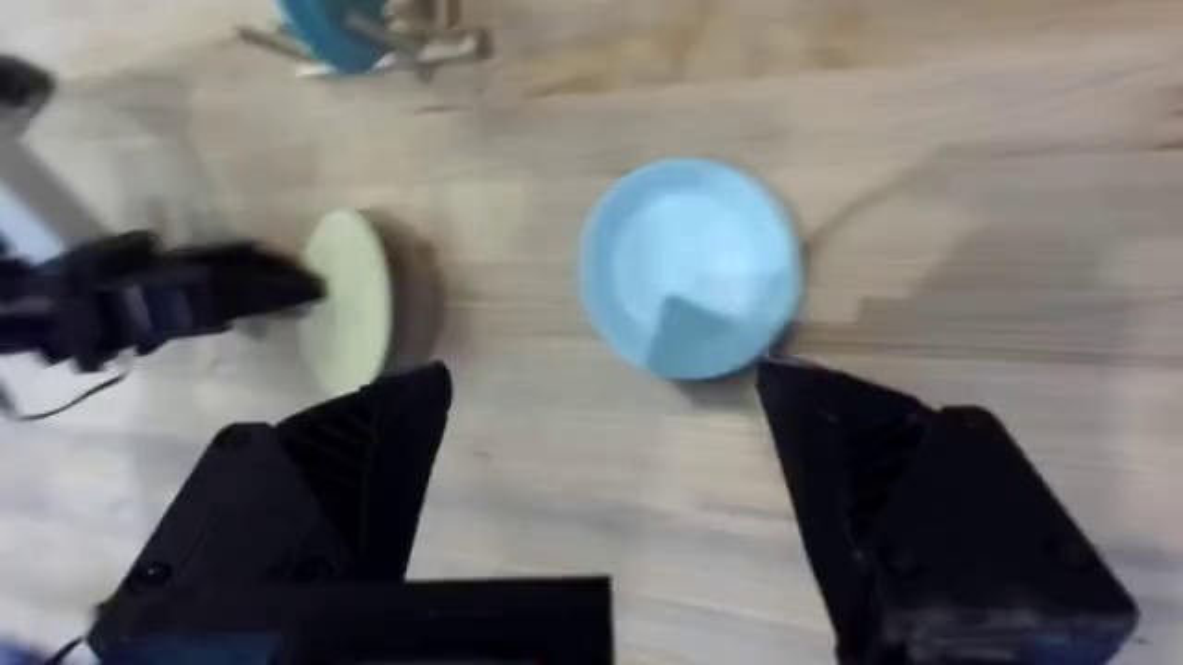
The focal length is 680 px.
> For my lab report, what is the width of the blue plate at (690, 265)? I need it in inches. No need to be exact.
5 in
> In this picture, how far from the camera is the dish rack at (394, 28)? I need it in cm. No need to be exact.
37 cm
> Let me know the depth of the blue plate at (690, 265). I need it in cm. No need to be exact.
35 cm
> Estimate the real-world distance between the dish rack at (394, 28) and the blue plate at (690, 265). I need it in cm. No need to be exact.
21 cm
